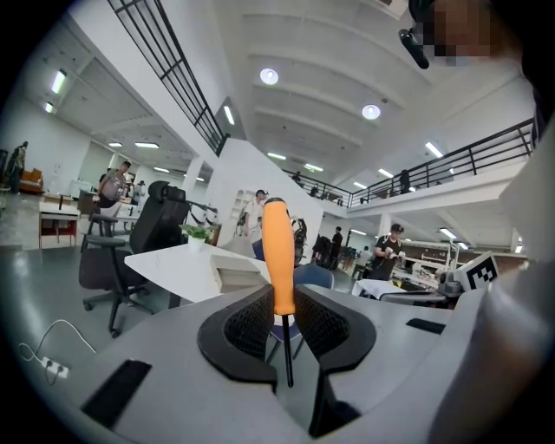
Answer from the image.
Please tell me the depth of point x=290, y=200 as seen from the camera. That's 411.3 cm.
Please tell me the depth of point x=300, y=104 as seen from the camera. That's 417.5 cm.
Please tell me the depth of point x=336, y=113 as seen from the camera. That's 409.5 cm.
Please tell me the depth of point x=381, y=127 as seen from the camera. That's 373.0 cm.
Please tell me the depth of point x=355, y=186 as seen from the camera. That's 729.6 cm.
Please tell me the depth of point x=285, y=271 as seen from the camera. That's 9.4 cm.
